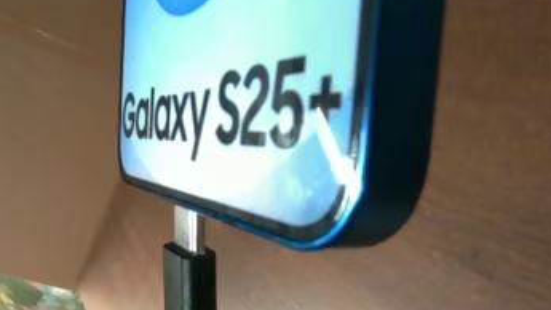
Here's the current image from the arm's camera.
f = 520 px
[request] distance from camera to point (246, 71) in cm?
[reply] 6.2 cm.
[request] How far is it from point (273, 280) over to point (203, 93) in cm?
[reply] 41.2 cm.
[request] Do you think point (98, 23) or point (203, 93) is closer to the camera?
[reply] Point (203, 93).
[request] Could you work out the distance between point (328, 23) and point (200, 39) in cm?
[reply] 2.7 cm.
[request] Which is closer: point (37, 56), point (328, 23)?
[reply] Point (328, 23).
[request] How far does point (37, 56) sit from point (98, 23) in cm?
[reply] 10.6 cm.
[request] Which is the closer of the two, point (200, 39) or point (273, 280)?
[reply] Point (200, 39).
